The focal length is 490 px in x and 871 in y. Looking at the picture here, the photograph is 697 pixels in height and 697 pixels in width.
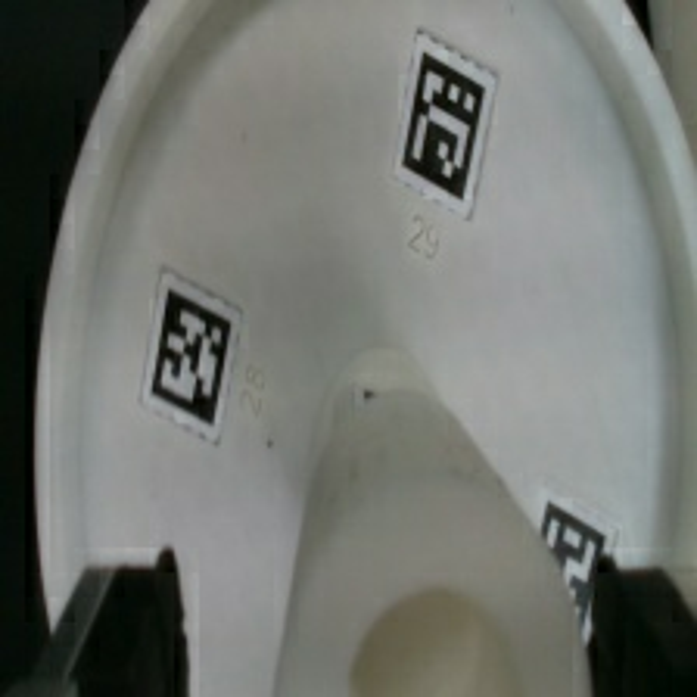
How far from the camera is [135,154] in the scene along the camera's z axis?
0.150 m

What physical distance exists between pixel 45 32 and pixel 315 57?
0.277 feet

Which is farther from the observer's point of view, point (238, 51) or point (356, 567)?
point (238, 51)

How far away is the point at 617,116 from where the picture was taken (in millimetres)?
151

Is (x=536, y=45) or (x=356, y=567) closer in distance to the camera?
(x=356, y=567)

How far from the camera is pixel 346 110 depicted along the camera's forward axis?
15.1cm

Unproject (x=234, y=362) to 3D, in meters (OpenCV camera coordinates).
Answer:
(-0.037, 0.003, 0.154)

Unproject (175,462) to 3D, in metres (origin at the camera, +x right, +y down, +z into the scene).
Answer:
(-0.056, 0.021, 0.155)

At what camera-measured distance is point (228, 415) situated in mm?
155

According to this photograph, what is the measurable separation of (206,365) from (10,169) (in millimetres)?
71

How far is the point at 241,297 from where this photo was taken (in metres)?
0.153

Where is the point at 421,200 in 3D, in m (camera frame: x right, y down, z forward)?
(0.021, -0.025, 0.153)

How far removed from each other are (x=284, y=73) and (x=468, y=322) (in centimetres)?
7.2

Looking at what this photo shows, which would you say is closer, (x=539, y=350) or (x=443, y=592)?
(x=443, y=592)

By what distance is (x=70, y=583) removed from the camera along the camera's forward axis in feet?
0.485

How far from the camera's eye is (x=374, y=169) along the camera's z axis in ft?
0.499

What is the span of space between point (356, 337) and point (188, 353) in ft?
0.173

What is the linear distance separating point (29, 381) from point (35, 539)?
2.9 cm

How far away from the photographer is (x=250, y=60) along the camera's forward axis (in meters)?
0.150

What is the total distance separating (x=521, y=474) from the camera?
0.158m

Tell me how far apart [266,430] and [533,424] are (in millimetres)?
85
